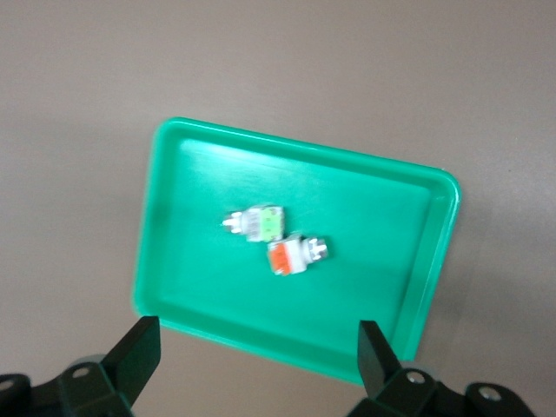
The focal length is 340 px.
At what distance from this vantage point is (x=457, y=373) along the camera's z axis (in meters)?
0.39

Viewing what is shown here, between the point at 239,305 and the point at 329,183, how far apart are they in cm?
18.6

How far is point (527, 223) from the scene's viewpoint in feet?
1.15

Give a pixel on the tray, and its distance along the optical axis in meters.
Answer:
(364,186), 0.371 meters

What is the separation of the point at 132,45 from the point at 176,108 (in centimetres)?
9.0

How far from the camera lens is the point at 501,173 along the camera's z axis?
1.145 ft

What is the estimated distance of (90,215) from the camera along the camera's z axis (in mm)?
433

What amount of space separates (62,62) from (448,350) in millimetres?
575

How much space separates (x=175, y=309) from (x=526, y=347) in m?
0.41

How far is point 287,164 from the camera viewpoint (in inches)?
15.03

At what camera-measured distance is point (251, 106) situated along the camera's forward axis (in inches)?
15.00

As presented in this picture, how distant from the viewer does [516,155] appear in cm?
34.4

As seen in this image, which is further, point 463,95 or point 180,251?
point 180,251

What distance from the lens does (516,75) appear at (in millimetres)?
334

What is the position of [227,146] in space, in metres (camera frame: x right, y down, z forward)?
(-0.062, -0.076, 0.390)

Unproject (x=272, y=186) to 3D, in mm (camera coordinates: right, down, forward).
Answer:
(-10, -30, 389)

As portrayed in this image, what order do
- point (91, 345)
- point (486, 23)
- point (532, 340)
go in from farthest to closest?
point (91, 345), point (532, 340), point (486, 23)

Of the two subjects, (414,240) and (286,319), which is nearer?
(414,240)
